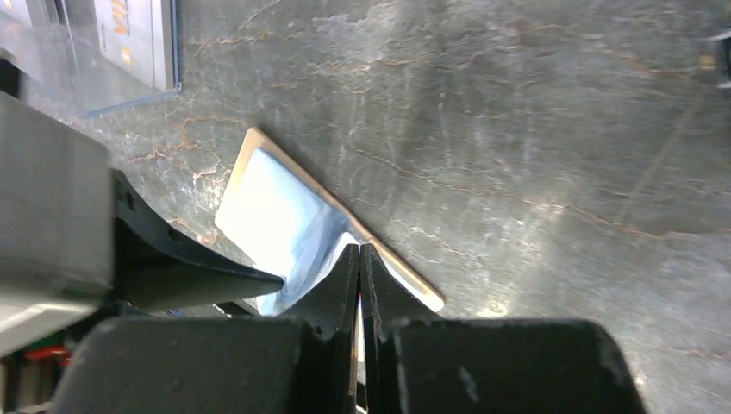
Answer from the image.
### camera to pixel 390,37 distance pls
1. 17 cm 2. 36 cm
1

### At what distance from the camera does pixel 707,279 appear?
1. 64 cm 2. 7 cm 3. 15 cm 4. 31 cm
3

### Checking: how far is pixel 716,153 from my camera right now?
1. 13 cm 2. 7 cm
1

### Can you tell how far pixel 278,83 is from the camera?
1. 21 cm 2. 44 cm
1

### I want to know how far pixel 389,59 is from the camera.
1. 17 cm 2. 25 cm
1

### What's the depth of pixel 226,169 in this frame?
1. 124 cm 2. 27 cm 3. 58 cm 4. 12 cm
2

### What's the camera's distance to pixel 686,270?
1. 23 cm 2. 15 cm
2

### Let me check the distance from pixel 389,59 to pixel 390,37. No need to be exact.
1 cm.

